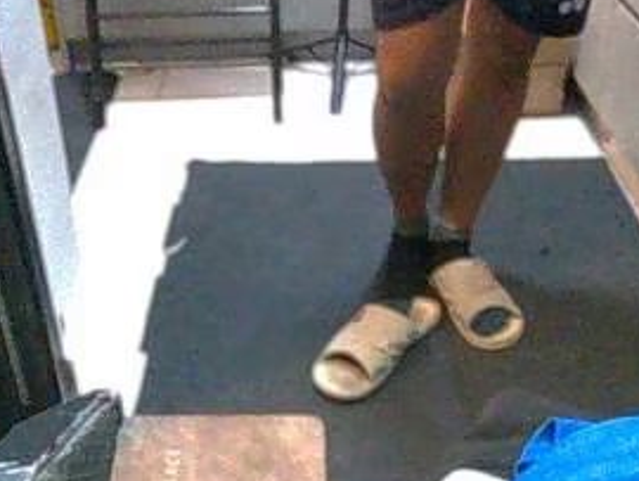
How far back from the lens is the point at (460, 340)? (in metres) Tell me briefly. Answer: Maybe 1.43m.
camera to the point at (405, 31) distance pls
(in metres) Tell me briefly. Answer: Looks like 1.27m.
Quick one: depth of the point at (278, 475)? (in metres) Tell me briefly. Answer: About 1.21m.
